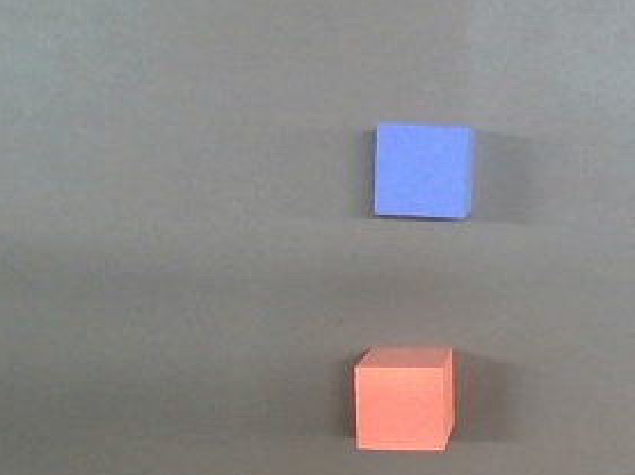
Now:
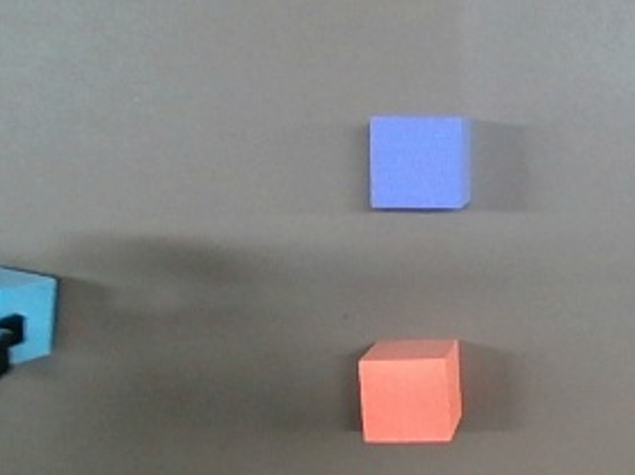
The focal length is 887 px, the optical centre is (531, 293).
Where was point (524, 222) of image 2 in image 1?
[524, 234]
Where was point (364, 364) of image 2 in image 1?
[359, 370]
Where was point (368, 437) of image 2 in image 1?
[362, 444]
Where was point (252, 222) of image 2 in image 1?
[250, 224]
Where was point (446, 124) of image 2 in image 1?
[452, 133]
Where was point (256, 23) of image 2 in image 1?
[264, 26]
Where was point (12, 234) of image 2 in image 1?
[4, 227]
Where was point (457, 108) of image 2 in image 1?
[463, 118]
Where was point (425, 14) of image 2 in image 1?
[434, 24]
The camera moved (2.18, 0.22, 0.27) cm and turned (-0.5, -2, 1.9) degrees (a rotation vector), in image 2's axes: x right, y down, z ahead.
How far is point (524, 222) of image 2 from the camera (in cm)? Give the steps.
Same point in image 1: (524, 234)
Lens distortion: small
Without the rotation = (524, 234) rotated by (0.5, 2, -1.9) degrees = (553, 226)
Shift in x = 553 - 524 = 29 px
Pixels from centre = 553 - 531 = 22 px
Depth = (focal length * move right - pixels from centre * move ahead) / shift = (887 * 2.18 - 22 * 0.27) / 29 = (1933.66 - 5.94) / 29 = 1927.72 / 29 = 66.5 cm
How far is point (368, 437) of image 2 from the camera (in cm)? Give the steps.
Same point in image 1: (362, 444)
Lens distortion: small
Without the rotation = (362, 444) rotated by (0.5, 2, -1.9) degrees = (399, 440)
Shift in x = 399 - 368 = 31 px
Pixels from centre = 399 - 531 = -132 px
Depth = (focal length * move right - pixels from centre * move ahead) / shift = (887 * 2.18 - (-132) * 0.27) / 31 = (1933.66 - (-35.64)) / 31 = 1969.3 / 31 = 63.5 cm
